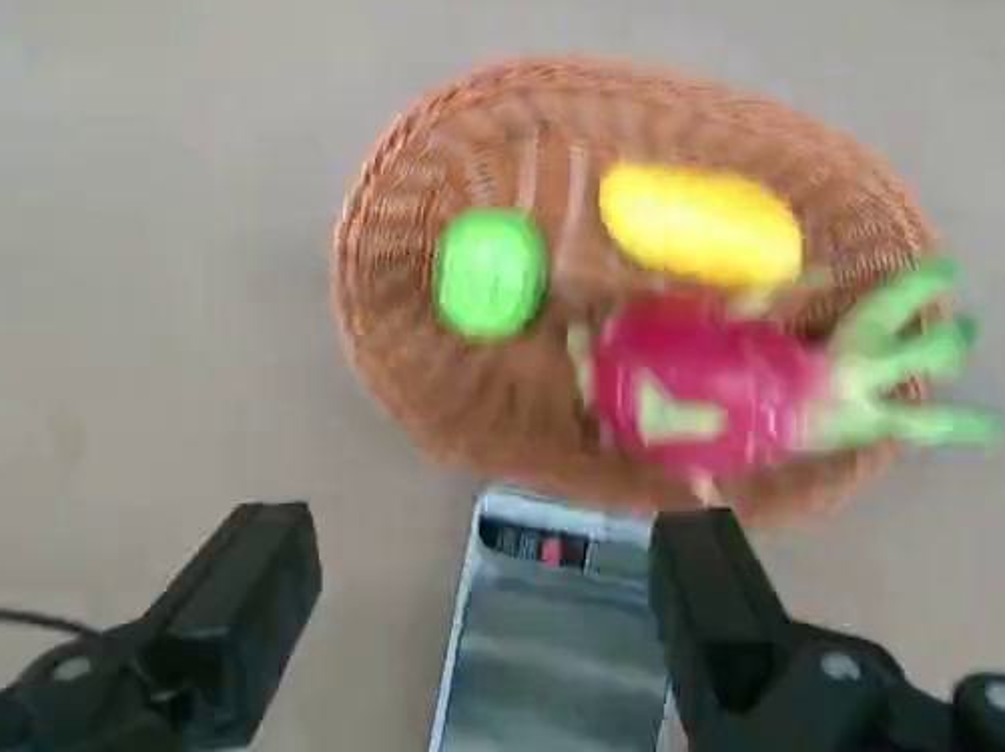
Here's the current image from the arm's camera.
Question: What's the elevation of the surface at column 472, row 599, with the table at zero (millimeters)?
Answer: 24mm

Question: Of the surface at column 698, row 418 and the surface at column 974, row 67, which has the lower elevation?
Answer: the surface at column 974, row 67

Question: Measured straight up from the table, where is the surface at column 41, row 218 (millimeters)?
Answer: 0mm

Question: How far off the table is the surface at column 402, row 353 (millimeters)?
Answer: 34mm

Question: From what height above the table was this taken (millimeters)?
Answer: 495mm

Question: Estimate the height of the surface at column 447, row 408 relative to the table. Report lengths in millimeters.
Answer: 41mm

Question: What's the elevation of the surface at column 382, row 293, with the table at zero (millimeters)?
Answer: 38mm

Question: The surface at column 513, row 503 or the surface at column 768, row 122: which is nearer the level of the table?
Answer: the surface at column 513, row 503

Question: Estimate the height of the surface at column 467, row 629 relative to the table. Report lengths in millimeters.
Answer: 27mm

